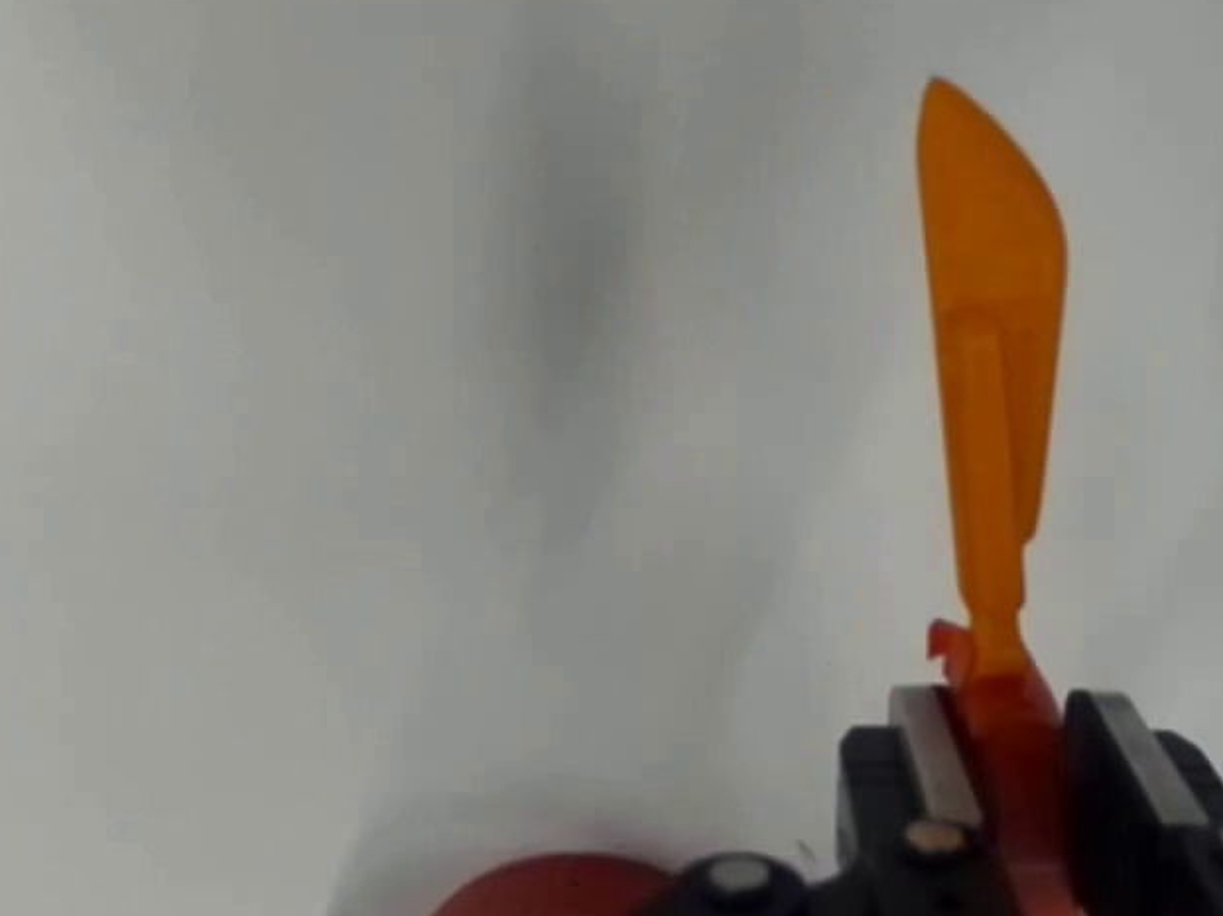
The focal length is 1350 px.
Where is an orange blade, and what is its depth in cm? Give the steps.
Location: (991, 227)
Edges: (939, 379), (1055, 368)
Apparent size = sqrt((1055 - 939)**2 + (379 - 368)**2) = 117 px
Real size ~ 1.4 cm
Distance from the camera = focal length * real size / apparent size = 1350 * 1.4 / 117 = 16.2 cm
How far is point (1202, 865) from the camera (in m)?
0.12
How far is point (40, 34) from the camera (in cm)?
17.9
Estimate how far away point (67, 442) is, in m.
0.20
